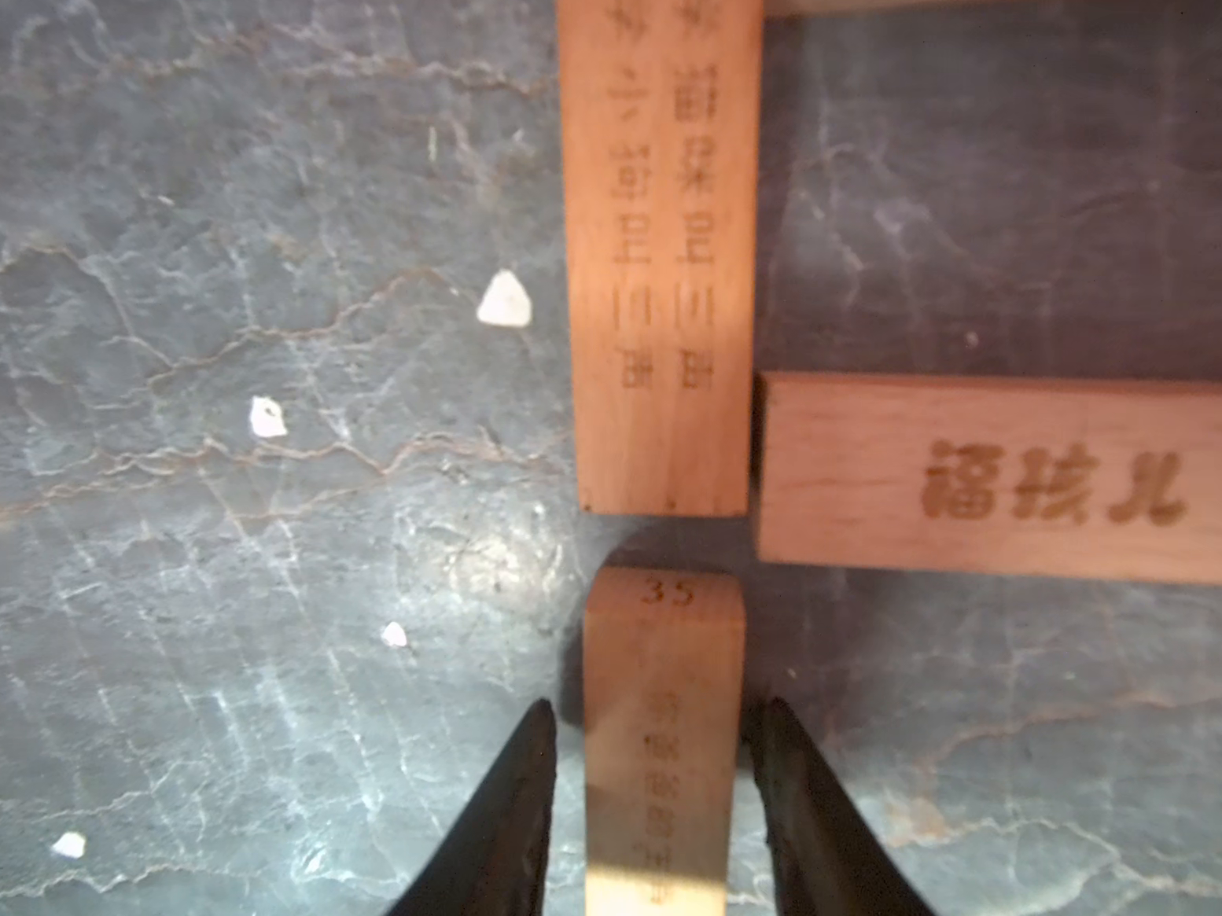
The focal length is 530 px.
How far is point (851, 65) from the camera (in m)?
0.076
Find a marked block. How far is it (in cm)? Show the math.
Pixel: (663, 629)
Edge pixels: (585, 741), (737, 746)
Apparent size = √((737 − 585)² + (746 − 741)²) = 152 px
Physical size ≈ 2.4 cm
Distance from the camera = focal length × physical size / apparent size = 530 × 2.4 / 152 = 8.4 cm
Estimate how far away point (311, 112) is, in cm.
8.3
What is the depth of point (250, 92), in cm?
8.3
